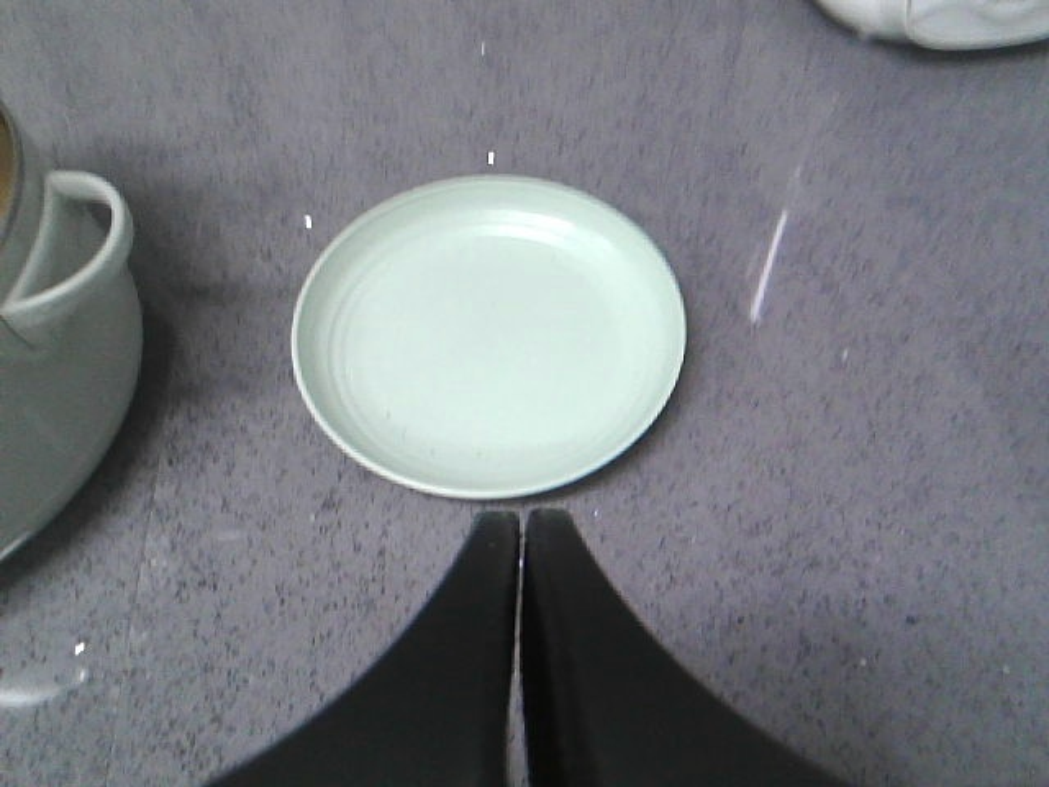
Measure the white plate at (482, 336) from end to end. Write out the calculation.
Physical size ~ 19.3 cm
Opposite edges: (292, 336), (684, 336)
Size in pixels = 684 - 292 = 392 px
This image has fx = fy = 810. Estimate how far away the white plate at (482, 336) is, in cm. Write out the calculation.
Distance = focal length * physical size / size in pixels = 810 * 19.3 / 392 = 39.9 cm
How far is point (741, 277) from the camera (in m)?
0.454
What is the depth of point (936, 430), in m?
0.404
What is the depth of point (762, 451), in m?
0.398
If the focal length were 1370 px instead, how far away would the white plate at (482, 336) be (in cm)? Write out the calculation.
Distance = focal length * physical size / size in pixels = 1370 * 19.3 / 392 = 67.5 cm
